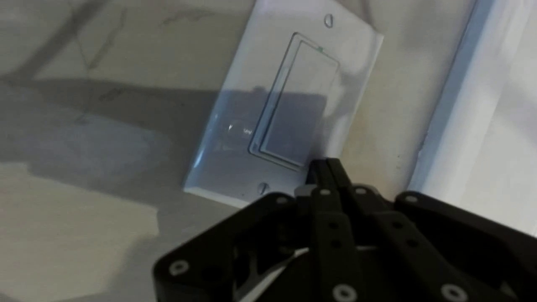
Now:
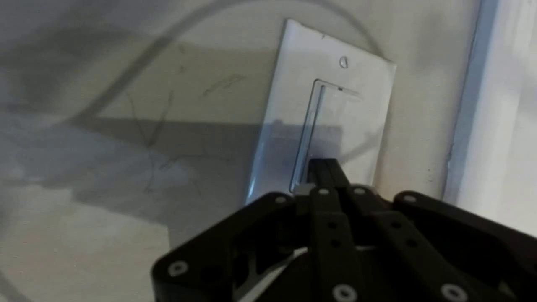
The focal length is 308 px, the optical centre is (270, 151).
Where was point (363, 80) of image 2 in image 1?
[347, 45]
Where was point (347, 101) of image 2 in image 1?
[326, 64]
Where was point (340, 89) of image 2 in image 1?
[319, 48]
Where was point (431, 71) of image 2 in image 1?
[418, 52]
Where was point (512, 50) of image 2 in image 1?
[501, 46]
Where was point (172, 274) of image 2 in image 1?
on the gripper
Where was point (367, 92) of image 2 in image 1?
[348, 59]
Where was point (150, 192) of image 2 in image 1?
[84, 124]
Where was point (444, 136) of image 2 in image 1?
[419, 123]
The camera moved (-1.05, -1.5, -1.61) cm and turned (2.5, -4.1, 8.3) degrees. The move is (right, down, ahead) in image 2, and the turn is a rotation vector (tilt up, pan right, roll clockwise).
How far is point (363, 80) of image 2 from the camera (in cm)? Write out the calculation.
Same point in image 1: (347, 45)
Lens distortion: small
With the camera's turn undone = (347, 45) rotated by (-2.5, 4.1, -8.3) degrees = (354, 46)
Disparity in y = 46 - 80 = -34 px
Pixels from centre = 46 - 151 = -105 px
Depth = (focal length * move down - pixels from centre * move ahead) / disparity = (308 * (-1.5) - (-105) * (-1.61)) / (-34) = (-462 - 169.05) / (-34) = -631.05 / (-34) = 18.6 cm
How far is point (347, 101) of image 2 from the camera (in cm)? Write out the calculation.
Same point in image 1: (326, 64)
Lens distortion: small
With the camera's turn undone = (326, 64) rotated by (-2.5, 4.1, -8.3) degrees = (336, 68)
Disparity in y = 68 - 101 = -33 px
Pixels from centre = 68 - 151 = -83 px
Depth = (focal length * move down - pixels from centre * move ahead) / disparity = (308 * (-1.5) - (-83) * (-1.61)) / (-33) = (-462 - 133.63) / (-33) = -595.63 / (-33) = 18.0 cm
